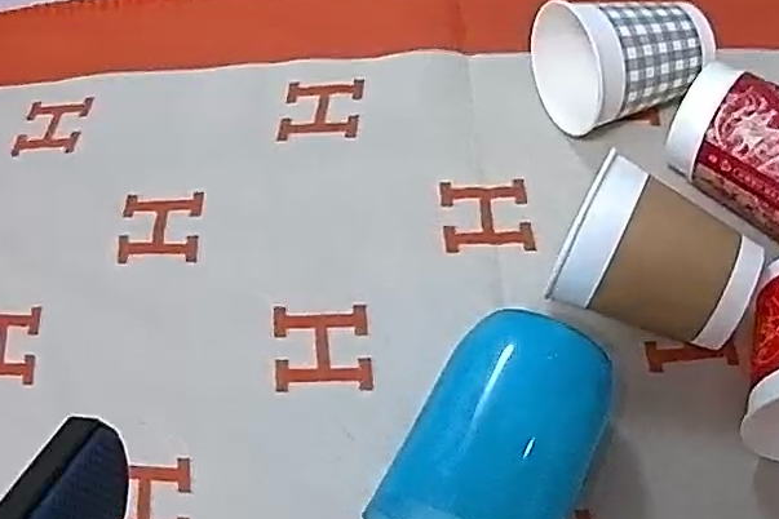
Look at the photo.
(1) With pixel x growing to the right, is the x of the plastic cup at pixel 479,489 minus the x of the small paper cup at pixel 645,256 negative or positive?
Solution: Negative
(2) If the arm must stay on the far side of the small paper cup at pixel 645,256 from the plastic cup at pixel 479,489, which side of the small paper cup at pixel 645,256 should it be on, left or right?
Solution: Right
(3) If a waterline drawn on the image rose steadily from its bottom edge, which of the plastic cup at pixel 479,489 or the small paper cup at pixel 645,256 would it reach first?
Solution: The plastic cup
